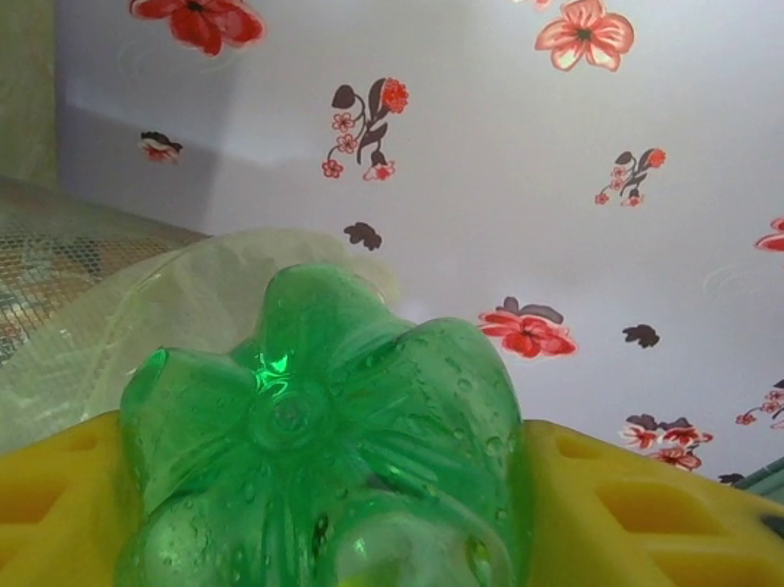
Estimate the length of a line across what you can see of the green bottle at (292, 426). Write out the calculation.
Actual span ≈ 5.7 cm
Opposite edges: (122, 426), (519, 426)
Span in the image = 519 − 122 = 397 px
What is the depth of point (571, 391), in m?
0.718
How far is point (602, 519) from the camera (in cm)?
6.0
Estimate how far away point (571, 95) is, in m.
0.472
